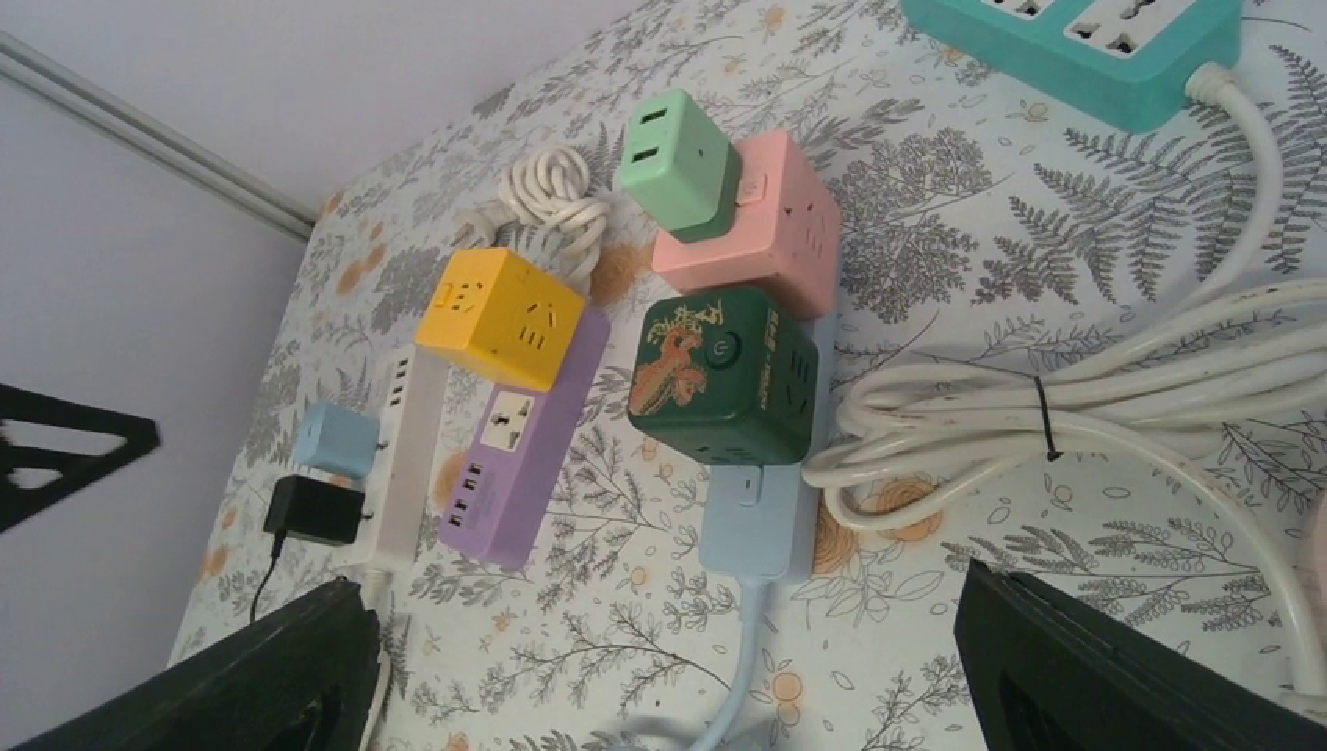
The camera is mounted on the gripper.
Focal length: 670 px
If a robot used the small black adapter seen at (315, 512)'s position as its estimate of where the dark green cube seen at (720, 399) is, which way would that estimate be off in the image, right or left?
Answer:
left
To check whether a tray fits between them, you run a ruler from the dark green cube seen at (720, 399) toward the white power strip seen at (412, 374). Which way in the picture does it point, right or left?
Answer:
left
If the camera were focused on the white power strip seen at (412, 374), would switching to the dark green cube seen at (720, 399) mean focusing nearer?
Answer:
yes
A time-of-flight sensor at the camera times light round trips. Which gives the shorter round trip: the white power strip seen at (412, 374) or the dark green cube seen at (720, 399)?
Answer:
the dark green cube
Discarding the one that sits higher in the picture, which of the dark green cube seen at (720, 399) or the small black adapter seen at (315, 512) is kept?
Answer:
the small black adapter
